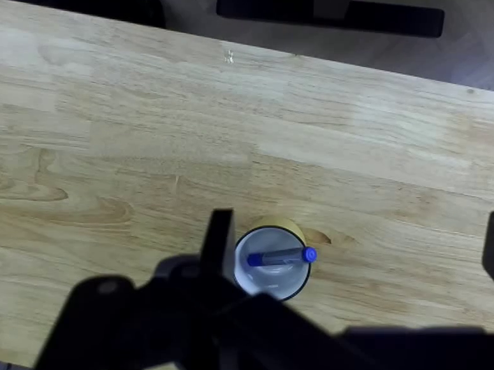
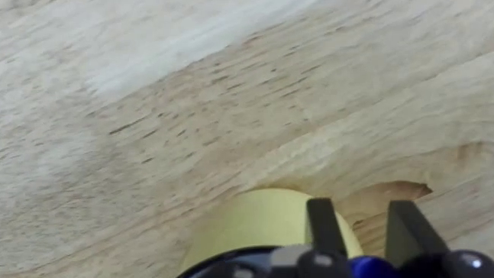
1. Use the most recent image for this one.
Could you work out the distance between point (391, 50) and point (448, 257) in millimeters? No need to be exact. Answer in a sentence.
The distance is about 141 mm.
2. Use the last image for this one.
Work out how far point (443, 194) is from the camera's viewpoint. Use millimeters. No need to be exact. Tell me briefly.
Depth: 262 mm.
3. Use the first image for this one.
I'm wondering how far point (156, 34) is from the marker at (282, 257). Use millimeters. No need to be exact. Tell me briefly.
Roughly 337 mm in a straight line.
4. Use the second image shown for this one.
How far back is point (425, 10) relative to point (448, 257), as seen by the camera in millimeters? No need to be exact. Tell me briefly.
Approximately 118 mm.
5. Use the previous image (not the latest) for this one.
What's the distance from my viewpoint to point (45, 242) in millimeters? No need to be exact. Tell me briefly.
About 686 mm from the camera.
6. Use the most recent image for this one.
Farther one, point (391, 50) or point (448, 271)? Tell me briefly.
Point (391, 50), by depth.
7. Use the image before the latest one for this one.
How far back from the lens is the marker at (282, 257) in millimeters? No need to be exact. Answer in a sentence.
It's 567 mm away.
